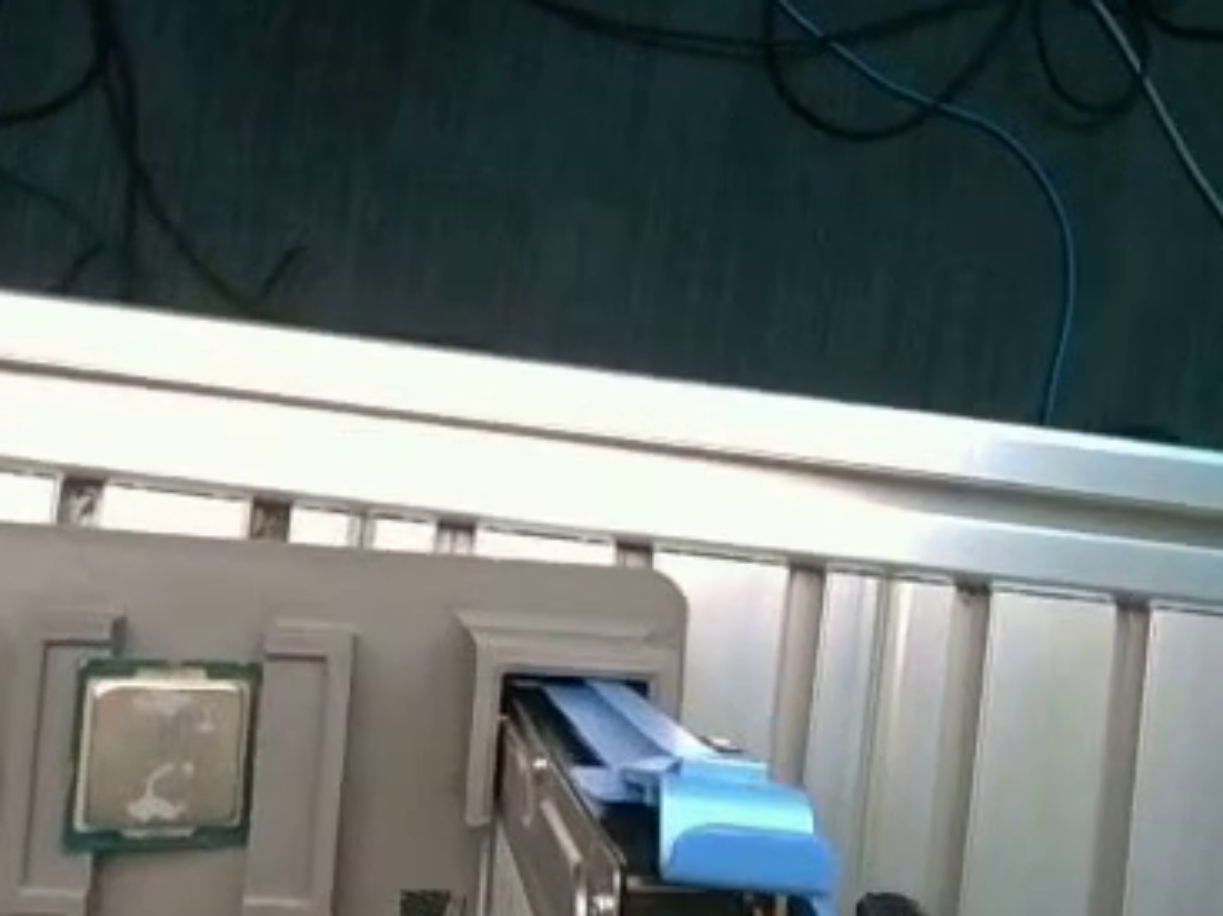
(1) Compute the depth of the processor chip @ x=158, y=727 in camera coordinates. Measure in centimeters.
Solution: ~26.2 centimeters
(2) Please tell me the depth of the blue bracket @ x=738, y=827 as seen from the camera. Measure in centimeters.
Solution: ~13.5 centimeters
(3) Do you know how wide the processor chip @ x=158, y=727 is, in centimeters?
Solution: ~3.3 centimeters
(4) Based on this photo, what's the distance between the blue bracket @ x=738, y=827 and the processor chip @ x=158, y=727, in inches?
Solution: ~6.5 inches
